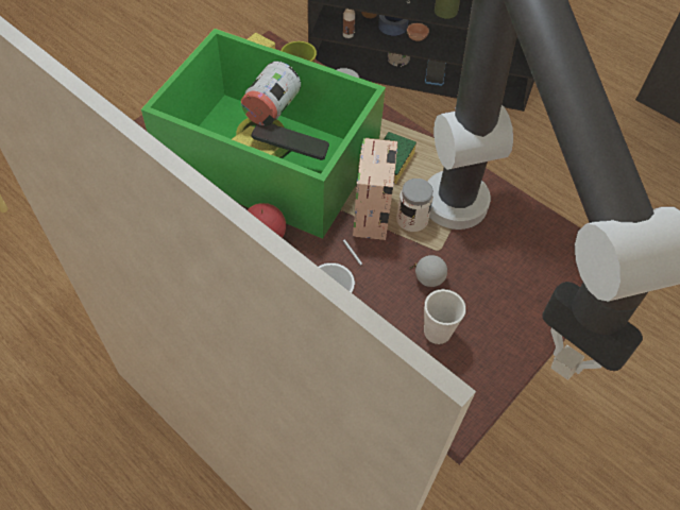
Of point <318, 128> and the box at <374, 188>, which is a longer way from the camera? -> point <318, 128>
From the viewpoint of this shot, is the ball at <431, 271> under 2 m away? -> yes
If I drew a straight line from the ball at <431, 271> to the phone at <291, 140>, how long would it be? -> 0.36 m
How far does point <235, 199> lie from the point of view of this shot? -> 1.40 m
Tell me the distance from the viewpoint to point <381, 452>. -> 0.85 m
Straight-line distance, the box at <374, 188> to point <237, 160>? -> 0.26 m
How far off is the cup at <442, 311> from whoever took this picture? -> 1.25 m
